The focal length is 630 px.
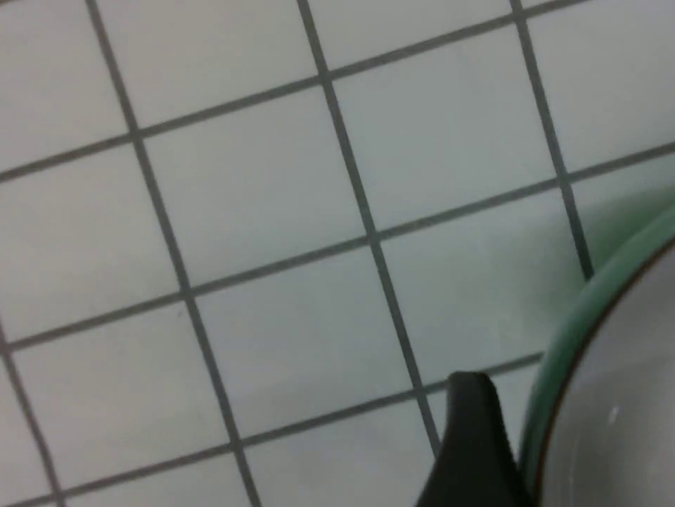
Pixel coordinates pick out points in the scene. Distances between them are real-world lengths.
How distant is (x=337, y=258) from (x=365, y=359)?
0.025 meters

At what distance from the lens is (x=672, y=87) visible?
13.8 centimetres

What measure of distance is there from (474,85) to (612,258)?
51mm

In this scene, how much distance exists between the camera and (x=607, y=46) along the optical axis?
0.455 ft

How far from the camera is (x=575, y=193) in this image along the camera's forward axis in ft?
0.466

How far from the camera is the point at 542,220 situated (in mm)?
143

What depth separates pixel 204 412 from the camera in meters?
0.152

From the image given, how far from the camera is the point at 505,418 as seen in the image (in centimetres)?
14.8

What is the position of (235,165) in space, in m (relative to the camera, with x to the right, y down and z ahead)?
(-0.023, -0.020, 0.146)

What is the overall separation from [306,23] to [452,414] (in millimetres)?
91

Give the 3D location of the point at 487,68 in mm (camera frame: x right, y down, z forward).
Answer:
(33, -41, 140)

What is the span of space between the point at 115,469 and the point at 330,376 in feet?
0.183

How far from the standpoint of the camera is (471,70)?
0.462ft

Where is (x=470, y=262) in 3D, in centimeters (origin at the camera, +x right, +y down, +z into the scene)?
(3.1, 0.2, 14.5)

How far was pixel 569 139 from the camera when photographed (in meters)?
0.141

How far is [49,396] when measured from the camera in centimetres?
15.4

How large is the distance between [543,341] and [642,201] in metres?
0.039

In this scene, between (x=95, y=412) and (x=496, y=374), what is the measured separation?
95mm
